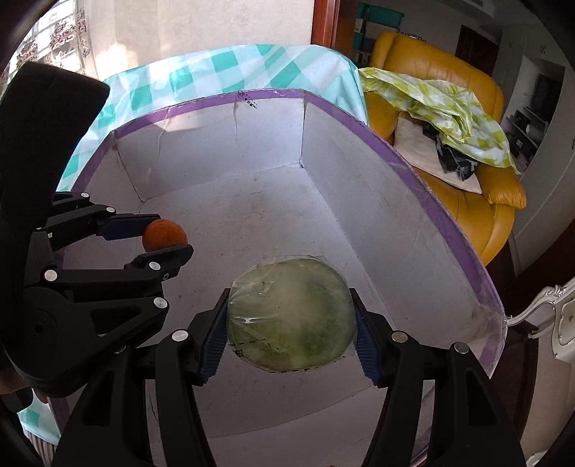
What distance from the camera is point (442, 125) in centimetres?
64.1

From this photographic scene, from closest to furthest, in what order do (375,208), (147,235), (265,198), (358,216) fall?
1. (147,235)
2. (375,208)
3. (358,216)
4. (265,198)

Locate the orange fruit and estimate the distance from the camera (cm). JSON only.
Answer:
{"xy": [165, 235], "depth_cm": 14.1}

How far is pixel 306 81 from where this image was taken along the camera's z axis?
26.1 cm

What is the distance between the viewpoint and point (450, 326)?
0.114 m

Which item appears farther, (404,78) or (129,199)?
(404,78)

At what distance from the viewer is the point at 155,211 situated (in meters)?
0.250

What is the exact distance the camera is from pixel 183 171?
0.258 metres

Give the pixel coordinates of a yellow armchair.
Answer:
[479, 93]

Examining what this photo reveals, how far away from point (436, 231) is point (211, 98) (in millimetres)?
257

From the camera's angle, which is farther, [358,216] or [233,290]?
[358,216]

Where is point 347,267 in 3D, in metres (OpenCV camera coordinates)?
(0.060, 0.029, 0.220)

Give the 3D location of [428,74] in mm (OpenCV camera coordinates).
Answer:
(709, -834, 724)

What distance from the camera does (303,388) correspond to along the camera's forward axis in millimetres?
151

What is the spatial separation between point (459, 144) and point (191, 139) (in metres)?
0.918

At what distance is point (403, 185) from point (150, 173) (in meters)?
0.281

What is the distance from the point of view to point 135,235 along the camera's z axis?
14.0cm

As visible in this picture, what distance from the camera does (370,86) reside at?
76.5cm

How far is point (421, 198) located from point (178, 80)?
21.82 inches
